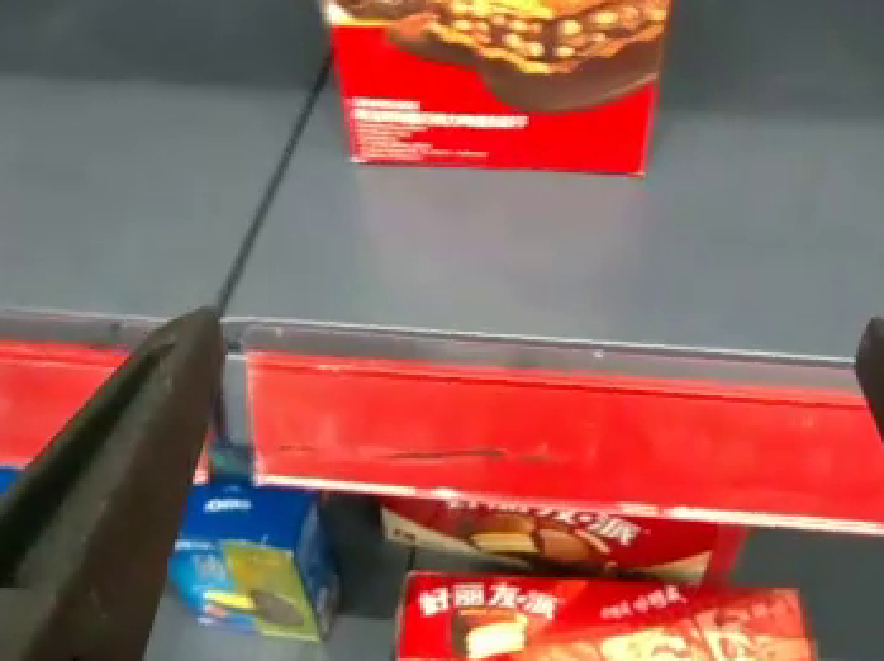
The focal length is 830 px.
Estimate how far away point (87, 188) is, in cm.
28.3
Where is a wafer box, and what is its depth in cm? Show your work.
Position in the image: (497, 36)
Endpoints: (330, 41), (664, 41)
Apparent span = 664 - 330 = 334 px
Real span: about 10.6 cm
Distance from the camera = focal length * real span / apparent span = 830 * 10.6 / 334 = 26.3 cm
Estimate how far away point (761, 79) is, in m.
0.313
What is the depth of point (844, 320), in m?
0.244
